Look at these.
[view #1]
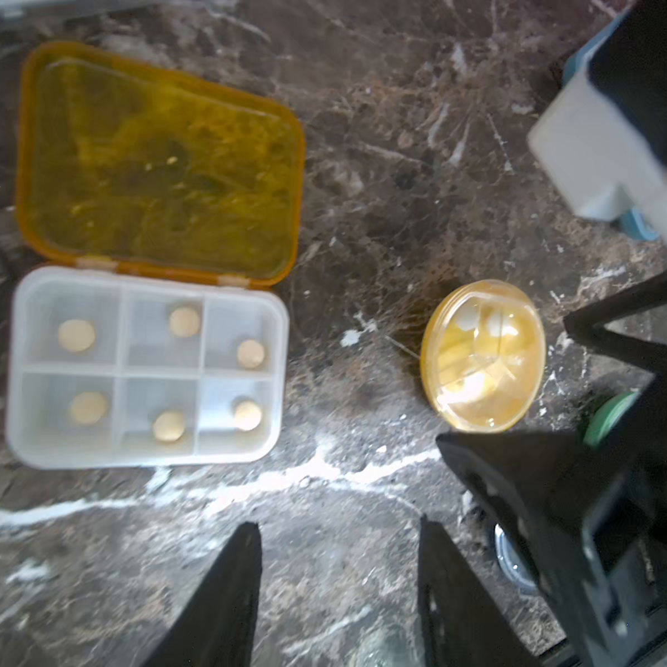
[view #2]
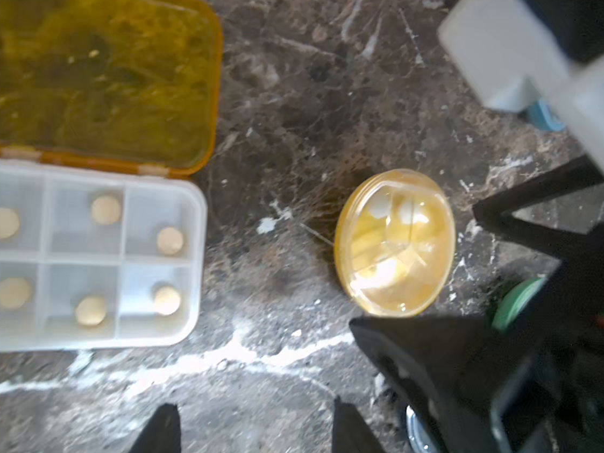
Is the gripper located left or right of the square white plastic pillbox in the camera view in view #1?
right
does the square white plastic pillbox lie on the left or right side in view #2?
left
